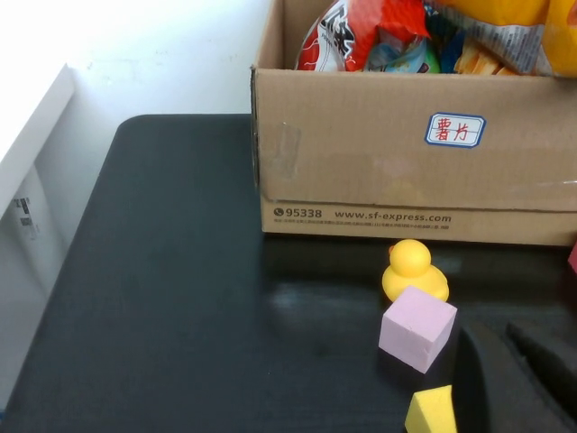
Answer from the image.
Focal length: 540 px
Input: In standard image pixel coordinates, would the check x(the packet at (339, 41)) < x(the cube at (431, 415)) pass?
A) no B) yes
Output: B
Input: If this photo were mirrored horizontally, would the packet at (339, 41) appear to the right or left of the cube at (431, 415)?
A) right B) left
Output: A
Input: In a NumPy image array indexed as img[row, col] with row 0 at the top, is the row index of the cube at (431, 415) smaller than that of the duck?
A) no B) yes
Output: A
